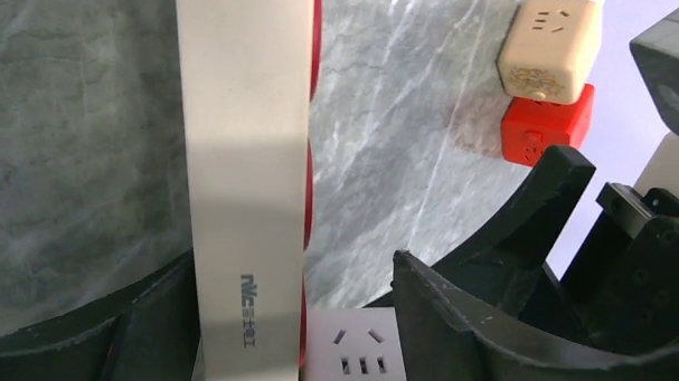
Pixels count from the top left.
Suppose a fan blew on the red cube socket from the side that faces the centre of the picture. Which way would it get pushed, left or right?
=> right
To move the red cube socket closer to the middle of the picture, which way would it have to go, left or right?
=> left
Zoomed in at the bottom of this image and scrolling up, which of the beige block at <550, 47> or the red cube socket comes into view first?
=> the red cube socket
